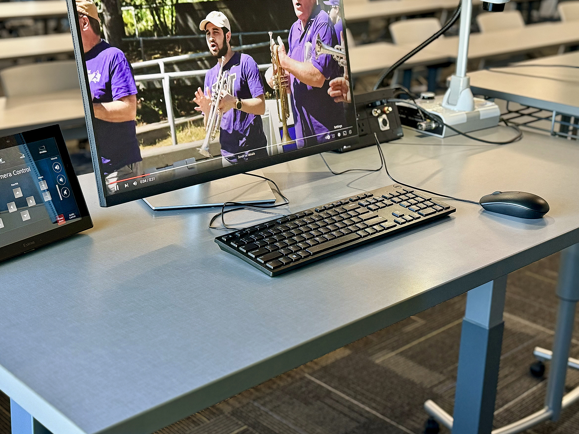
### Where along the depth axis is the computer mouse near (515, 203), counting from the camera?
Approx. 6.1 ft

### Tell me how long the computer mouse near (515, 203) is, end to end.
Approx. 0.4 ft

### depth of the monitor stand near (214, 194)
Approx. 6.5 ft

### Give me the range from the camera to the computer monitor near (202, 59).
Approx. 6.0 ft

